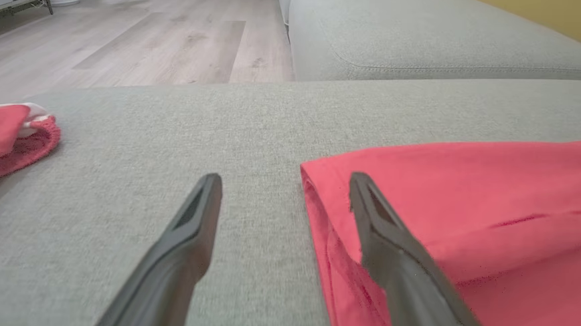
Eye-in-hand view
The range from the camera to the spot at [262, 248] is 17.3 cm.
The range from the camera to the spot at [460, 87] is 36.2 cm.
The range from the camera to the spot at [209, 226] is 8.7 cm.
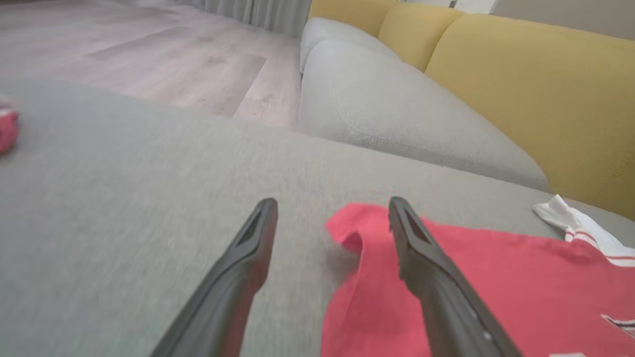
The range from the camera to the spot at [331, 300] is 15.9 cm.
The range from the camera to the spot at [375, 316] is 14.7 cm.
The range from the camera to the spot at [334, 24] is 201.8 cm.
